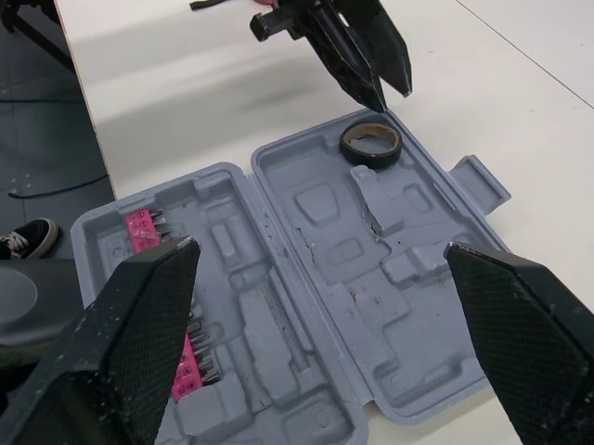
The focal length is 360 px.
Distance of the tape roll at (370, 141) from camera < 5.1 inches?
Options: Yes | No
No
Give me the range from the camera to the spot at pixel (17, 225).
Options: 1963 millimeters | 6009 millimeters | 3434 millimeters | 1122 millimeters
1122 millimeters
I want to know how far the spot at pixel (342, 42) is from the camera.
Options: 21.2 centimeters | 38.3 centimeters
21.2 centimeters
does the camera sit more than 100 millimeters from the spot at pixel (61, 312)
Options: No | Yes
Yes
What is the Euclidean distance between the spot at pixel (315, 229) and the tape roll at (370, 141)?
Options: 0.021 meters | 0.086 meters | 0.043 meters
0.086 meters
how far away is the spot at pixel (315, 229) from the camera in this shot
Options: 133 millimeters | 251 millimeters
251 millimeters
